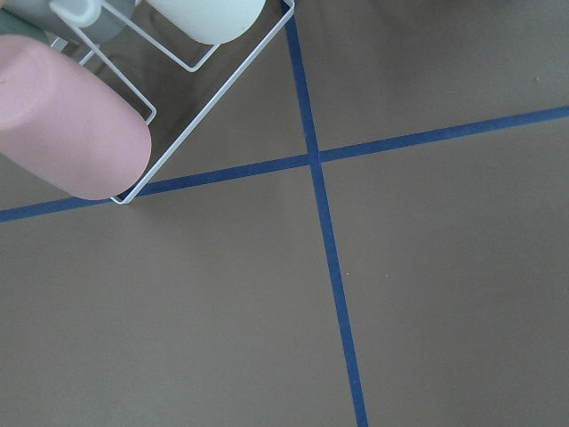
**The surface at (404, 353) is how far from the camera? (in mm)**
373 millimeters

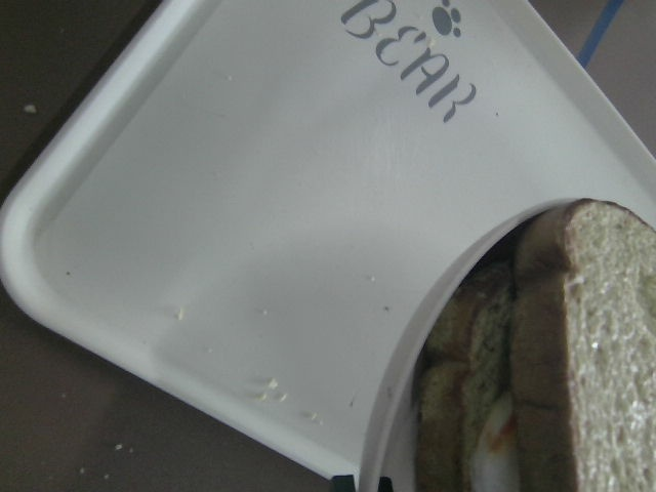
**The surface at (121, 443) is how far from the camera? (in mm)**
193 millimeters

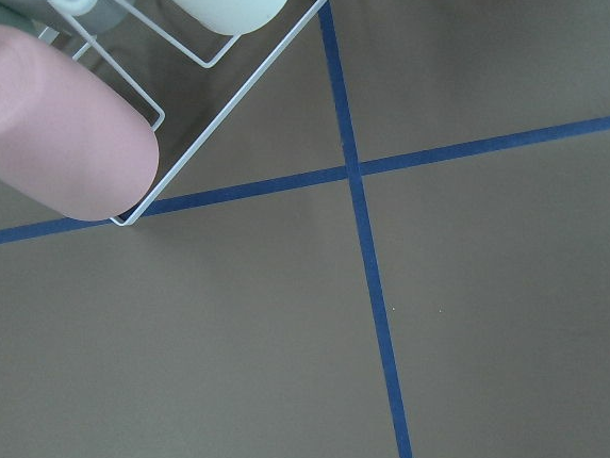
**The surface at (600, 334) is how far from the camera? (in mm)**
365 millimeters

